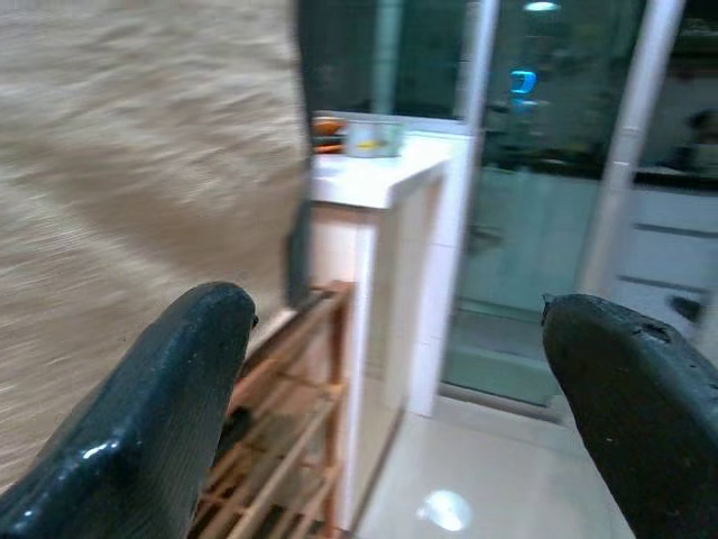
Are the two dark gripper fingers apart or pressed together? The two gripper fingers are apart, with a wide gap between them.
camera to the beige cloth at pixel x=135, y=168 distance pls Around 27.3 centimeters.
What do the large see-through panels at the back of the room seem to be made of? Glass
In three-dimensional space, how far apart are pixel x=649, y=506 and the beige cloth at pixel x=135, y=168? Around 28.5 centimeters.
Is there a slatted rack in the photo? Yes, there is a brown slatted rack low down, near the white-topped counter.
